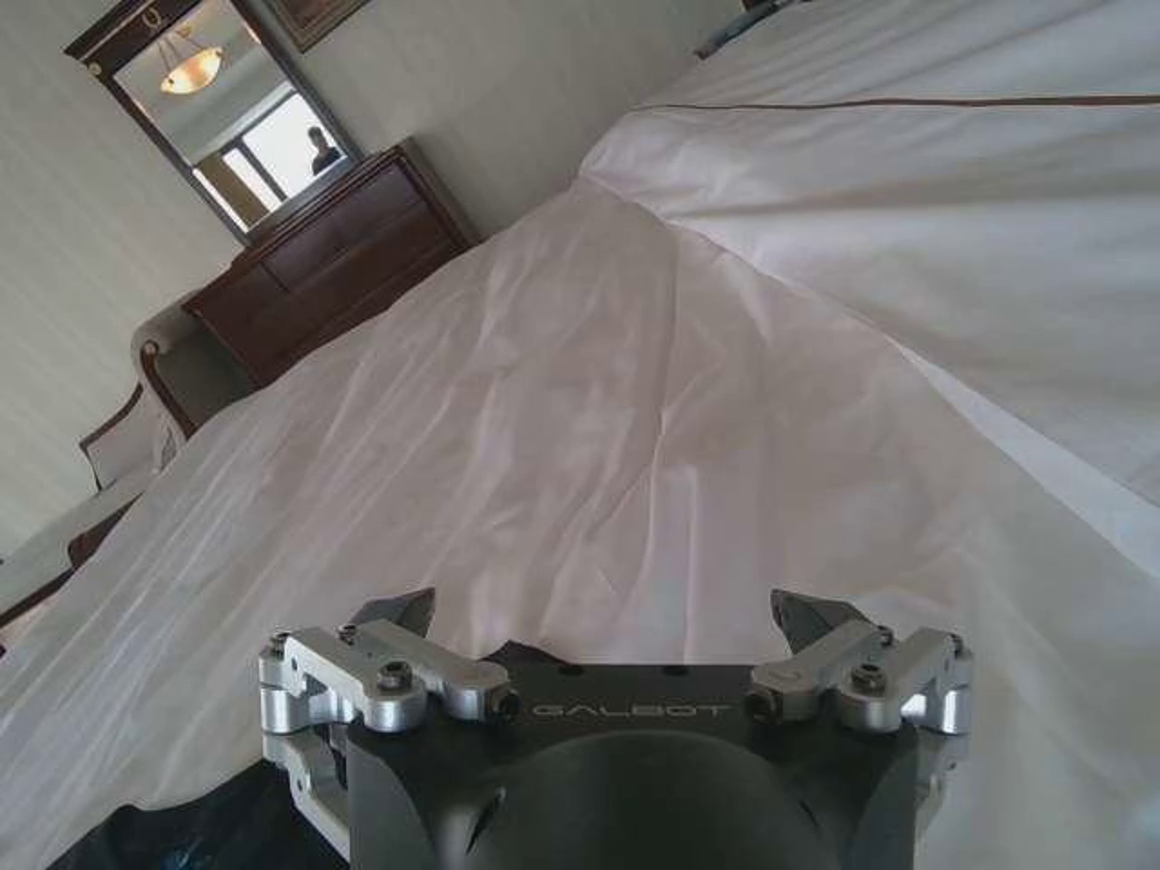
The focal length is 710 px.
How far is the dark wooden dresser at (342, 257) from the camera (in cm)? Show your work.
Real span ≈ 115.0 cm
Endpoints: (223, 343), (438, 189)
Span in pixels = sqrt((438 - 223)^2 + (343 - 189)^2) = 264 px
Distance from the camera = focal length * real span / span in pixels = 710 * 115.0 / 264 = 309.3 cm
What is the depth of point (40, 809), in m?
0.602
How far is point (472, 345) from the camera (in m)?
0.946
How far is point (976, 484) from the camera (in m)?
0.327
